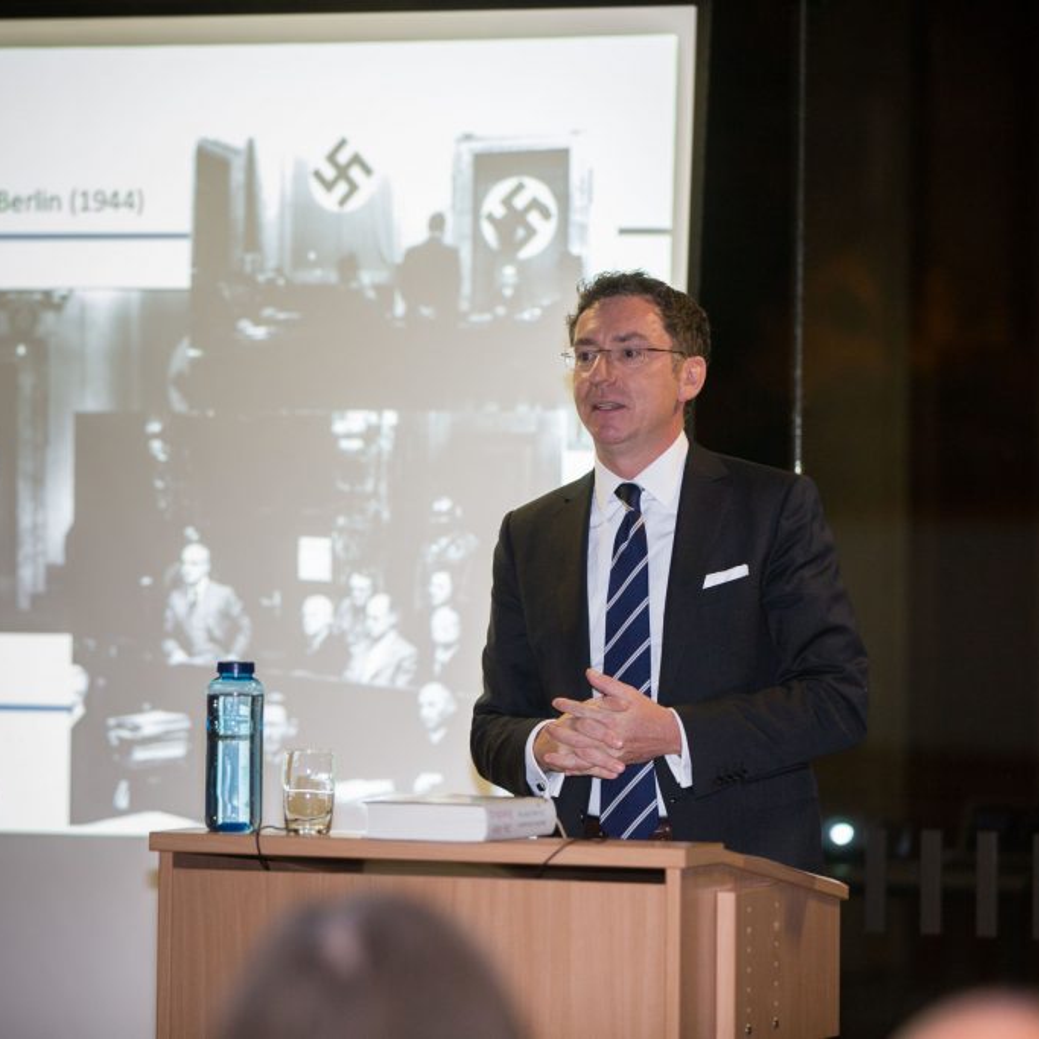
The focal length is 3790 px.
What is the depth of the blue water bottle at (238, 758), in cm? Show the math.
Endpoints: (236, 661), (233, 833)
Real size ≈ 26.6 cm
Size in the image = sqrt((236 - 233)^2 + (833 - 661)^2) = 172 px
Distance from the camera = focal length * real size / size in the image = 3790 * 26.6 / 172 = 586.1 cm
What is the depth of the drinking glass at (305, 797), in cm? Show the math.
Endpoints: (308, 749), (308, 835)
Real size ≈ 13.0 cm
Size in the image = 835 - 749 = 86 px
Distance from the camera = focal length * real size / size in the image = 3790 * 13.0 / 86 = 572.9 cm
